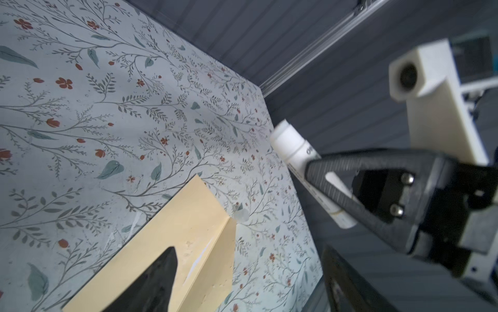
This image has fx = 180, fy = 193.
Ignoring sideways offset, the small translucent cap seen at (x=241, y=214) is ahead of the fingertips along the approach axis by 221mm.
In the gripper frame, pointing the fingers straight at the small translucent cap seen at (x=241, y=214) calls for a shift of 13mm to the left and 184mm down.
